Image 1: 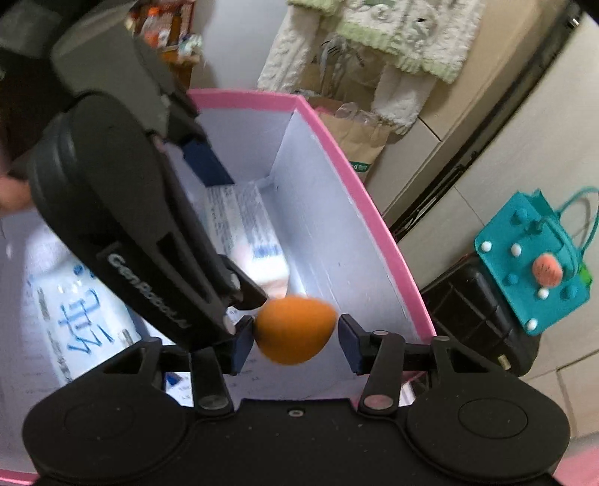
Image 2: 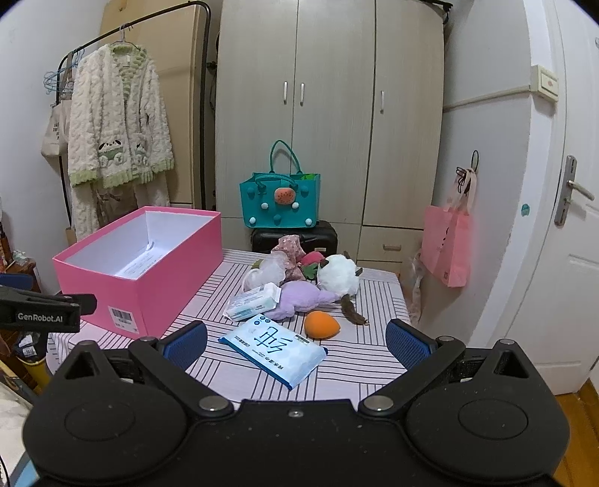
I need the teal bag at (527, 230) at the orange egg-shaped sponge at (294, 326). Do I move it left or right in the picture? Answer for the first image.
left
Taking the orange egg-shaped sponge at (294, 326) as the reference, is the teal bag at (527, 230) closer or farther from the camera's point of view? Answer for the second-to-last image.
farther
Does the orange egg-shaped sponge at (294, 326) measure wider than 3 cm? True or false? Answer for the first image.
true
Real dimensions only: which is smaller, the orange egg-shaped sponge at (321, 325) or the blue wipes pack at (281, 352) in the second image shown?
the orange egg-shaped sponge
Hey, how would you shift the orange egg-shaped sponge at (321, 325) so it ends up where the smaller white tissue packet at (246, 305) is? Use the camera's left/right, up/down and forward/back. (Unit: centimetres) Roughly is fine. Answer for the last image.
left: 11 cm, then up: 2 cm, then forward: 2 cm
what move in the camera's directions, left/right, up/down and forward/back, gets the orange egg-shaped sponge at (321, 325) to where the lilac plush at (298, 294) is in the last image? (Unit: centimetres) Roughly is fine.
left: 3 cm, then up: 4 cm, then forward: 5 cm
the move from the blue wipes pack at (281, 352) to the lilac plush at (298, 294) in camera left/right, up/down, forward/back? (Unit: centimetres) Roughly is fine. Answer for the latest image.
right: 2 cm, then up: 6 cm, then forward: 8 cm
